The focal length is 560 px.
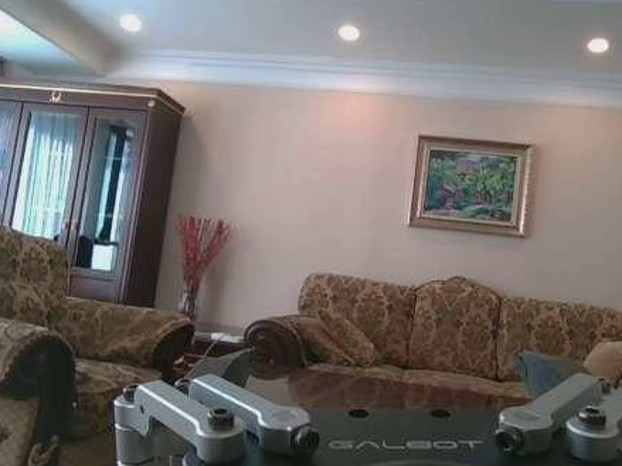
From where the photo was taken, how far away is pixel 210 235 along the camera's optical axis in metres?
4.042

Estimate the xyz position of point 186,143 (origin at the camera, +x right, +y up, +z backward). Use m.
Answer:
(-0.930, 0.671, -4.258)

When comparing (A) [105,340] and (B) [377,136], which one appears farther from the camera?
(B) [377,136]

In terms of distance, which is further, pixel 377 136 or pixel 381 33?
pixel 377 136

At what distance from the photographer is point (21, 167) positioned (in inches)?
160.93

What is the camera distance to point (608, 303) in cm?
344.7

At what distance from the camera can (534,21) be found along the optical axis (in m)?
3.058

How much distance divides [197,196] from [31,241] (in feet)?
5.589

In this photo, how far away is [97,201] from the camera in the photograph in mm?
3963

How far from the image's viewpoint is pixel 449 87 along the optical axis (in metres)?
3.850

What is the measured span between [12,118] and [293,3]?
88.84 inches

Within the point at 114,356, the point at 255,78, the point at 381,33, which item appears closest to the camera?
the point at 114,356

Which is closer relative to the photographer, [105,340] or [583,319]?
[105,340]

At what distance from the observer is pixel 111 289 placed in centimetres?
380.4

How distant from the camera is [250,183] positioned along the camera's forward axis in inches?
161.69

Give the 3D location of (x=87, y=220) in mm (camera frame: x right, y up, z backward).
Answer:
(-1540, 88, -3965)

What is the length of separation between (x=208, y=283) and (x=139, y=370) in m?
1.742

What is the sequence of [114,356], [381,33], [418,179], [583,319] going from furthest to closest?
1. [418,179]
2. [381,33]
3. [583,319]
4. [114,356]

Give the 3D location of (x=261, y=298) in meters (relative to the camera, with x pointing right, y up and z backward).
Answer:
(-0.346, -0.463, -3.985)

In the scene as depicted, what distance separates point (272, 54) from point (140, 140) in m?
1.138

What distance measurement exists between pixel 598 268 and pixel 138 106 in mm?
3278

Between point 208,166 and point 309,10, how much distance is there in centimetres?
140.6

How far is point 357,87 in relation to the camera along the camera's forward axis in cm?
400.5
